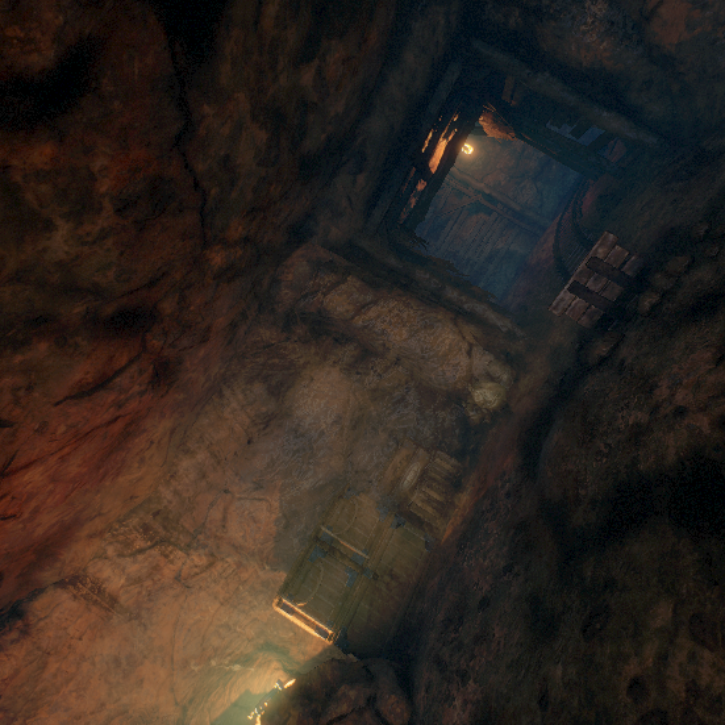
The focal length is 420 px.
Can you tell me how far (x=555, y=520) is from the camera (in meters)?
4.34

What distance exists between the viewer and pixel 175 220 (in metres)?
4.15

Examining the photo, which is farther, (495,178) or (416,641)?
(495,178)

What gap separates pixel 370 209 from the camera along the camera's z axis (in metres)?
9.47

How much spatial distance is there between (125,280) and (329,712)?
17.7 feet

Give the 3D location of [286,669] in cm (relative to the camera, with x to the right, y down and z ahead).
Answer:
(-134, 542, 772)

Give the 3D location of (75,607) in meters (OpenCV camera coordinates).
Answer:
(-4.68, 3.98, 7.12)

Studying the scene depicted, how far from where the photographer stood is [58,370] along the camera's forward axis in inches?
165

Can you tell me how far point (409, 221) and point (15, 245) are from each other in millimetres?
9566

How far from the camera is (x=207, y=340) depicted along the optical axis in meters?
6.42

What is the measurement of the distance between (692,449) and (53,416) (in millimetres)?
5760

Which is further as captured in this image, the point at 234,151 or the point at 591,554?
the point at 234,151

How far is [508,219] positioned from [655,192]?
9.77m

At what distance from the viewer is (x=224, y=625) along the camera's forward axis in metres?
8.82

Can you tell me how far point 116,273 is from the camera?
4.02 meters

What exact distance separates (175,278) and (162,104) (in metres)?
2.06

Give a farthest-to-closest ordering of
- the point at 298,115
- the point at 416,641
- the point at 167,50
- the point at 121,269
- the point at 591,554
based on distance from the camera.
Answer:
the point at 416,641 → the point at 298,115 → the point at 121,269 → the point at 591,554 → the point at 167,50

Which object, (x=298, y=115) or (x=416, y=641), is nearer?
(x=298, y=115)

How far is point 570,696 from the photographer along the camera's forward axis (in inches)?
113

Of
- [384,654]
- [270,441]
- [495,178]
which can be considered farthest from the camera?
[495,178]

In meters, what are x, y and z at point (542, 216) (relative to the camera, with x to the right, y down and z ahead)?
(6.75, -5.48, 15.41)

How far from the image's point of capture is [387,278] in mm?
9235

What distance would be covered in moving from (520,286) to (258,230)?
33.6ft
